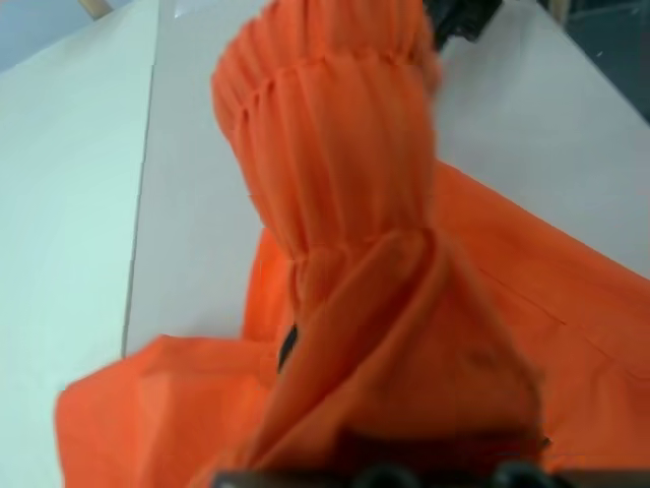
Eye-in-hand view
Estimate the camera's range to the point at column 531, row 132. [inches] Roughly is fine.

11 in or so.

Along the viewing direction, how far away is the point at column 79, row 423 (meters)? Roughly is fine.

0.22 m, roughly.

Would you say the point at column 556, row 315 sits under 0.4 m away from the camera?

Yes.

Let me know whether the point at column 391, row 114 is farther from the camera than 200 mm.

No.

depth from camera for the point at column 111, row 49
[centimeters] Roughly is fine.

It's about 61 cm away.

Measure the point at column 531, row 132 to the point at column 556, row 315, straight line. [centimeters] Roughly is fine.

Somewhere around 15 cm.

